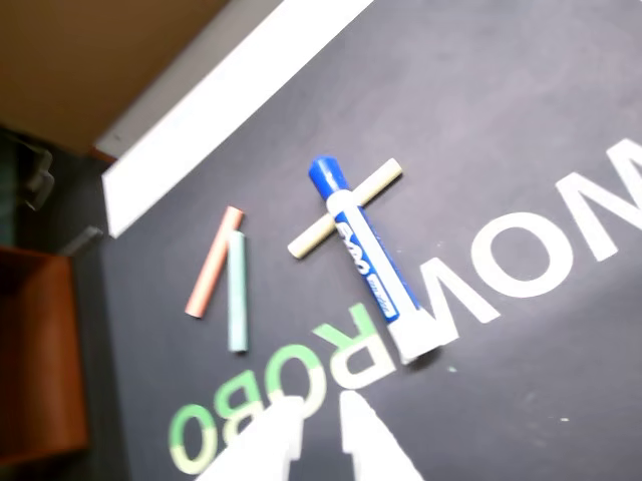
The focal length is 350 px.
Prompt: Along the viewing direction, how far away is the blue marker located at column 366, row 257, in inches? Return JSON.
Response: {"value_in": 6.9}

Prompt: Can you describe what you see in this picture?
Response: My white gripper is over a dark surface with large printed letters, where a blue and white marker lies across a pale yellow stick, with a reddish stick and a greenish stick to the left.

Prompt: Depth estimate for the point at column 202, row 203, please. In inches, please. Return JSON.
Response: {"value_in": 10.9}

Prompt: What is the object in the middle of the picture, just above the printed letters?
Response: An Expo marker

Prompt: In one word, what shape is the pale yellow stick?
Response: Cylindrical

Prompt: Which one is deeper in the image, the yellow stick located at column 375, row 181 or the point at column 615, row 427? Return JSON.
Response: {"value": "yellow stick located at column 375, row 181"}

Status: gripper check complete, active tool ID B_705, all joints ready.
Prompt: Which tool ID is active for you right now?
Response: My active tool ID is B_705.

